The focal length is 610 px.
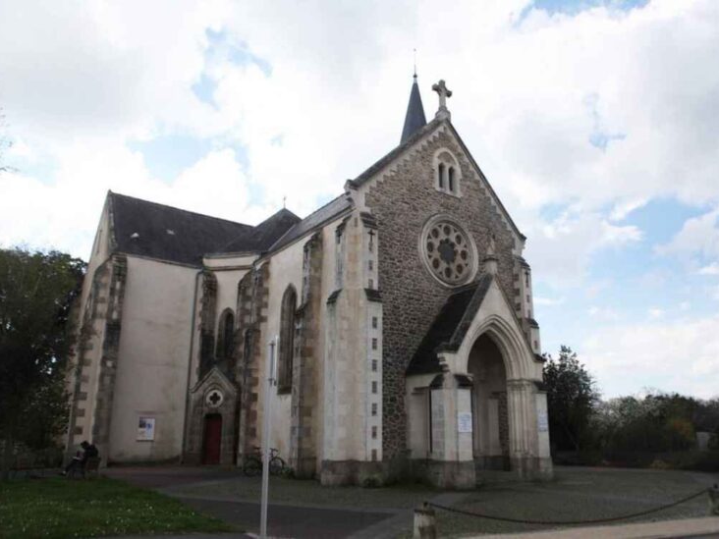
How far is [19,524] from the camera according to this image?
981 centimetres

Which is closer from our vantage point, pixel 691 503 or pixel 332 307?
pixel 691 503

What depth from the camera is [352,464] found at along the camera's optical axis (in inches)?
731

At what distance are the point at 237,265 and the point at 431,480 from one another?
1545 centimetres

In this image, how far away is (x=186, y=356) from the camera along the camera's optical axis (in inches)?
1161

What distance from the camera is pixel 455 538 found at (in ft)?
32.6

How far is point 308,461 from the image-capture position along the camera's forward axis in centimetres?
2002

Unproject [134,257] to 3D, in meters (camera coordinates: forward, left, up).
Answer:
(28.80, 10.59, 0.55)

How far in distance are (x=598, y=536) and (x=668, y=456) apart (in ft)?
68.5

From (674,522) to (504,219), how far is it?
15.7 meters

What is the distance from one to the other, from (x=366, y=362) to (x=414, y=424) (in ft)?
9.48

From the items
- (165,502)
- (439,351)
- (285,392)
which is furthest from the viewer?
(285,392)

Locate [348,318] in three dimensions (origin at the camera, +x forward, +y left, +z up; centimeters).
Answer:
(1959, 36, -157)

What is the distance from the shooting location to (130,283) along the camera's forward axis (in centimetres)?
2850

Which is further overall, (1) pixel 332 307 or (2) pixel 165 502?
(1) pixel 332 307

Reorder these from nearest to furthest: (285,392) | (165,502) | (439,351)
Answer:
(165,502), (439,351), (285,392)

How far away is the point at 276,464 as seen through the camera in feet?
71.4

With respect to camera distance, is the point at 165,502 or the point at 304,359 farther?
the point at 304,359

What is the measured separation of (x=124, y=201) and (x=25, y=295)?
47.7 feet

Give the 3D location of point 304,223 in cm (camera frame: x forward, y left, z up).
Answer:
(2827, 256, 213)

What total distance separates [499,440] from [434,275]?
260 inches

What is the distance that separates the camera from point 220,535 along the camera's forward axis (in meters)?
9.77

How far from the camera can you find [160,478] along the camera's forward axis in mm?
19781
